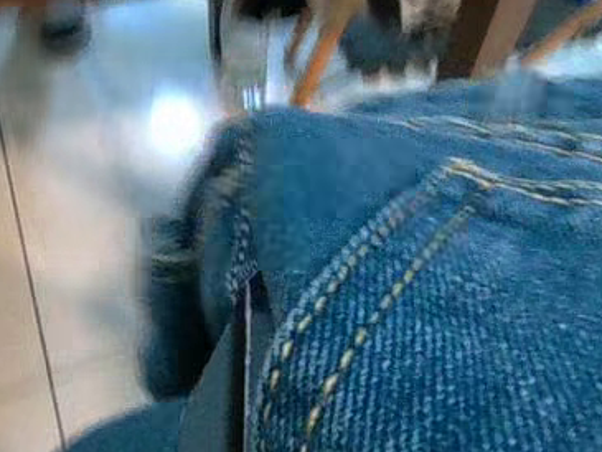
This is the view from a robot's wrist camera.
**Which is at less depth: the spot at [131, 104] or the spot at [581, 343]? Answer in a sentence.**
Between the spot at [131, 104] and the spot at [581, 343], the one that comes first in depth is the spot at [581, 343].

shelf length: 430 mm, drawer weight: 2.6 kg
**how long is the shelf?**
430 mm

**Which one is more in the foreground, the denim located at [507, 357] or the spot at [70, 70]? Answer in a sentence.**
Out of the denim located at [507, 357] and the spot at [70, 70], closest to the camera is the denim located at [507, 357].

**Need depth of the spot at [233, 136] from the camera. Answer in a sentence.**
In camera coordinates, the spot at [233, 136] has a depth of 13.6 centimeters.

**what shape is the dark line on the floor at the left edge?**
it's a thin, nearly straight line.

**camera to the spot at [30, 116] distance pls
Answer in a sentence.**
From where the picture was taken, the spot at [30, 116] is about 111.7 centimeters away.

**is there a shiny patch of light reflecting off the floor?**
yes, there's a bright reflection on the floor.

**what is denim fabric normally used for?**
it's normally used for making clothes like jeans and jackets.

